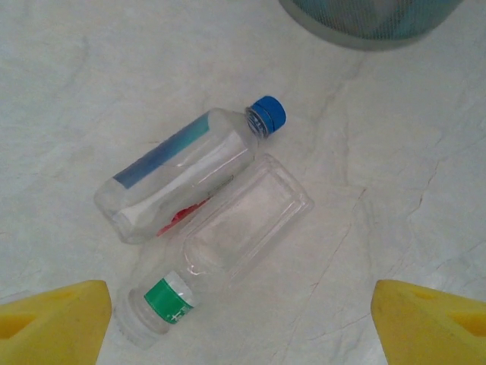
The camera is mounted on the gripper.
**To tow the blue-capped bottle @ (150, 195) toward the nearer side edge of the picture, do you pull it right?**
No

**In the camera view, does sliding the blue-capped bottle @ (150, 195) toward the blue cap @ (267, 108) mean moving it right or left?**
Right

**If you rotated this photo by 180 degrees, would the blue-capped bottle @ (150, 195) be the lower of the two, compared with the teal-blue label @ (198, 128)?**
No

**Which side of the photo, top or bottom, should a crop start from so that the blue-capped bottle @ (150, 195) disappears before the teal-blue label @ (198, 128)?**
Bottom

